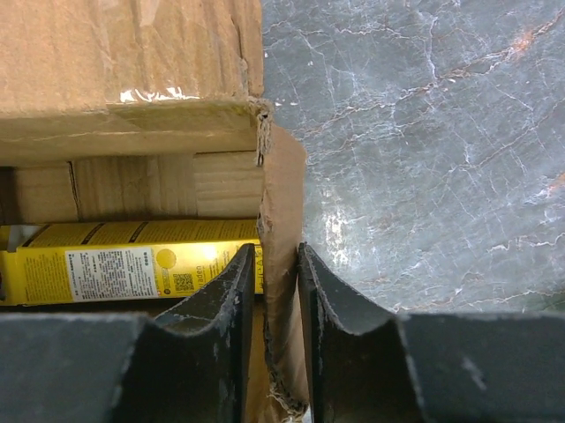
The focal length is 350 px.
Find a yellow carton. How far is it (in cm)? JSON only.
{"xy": [57, 263], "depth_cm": 20.7}
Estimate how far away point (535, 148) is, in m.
0.240
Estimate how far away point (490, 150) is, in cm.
24.0
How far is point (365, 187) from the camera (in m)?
0.244
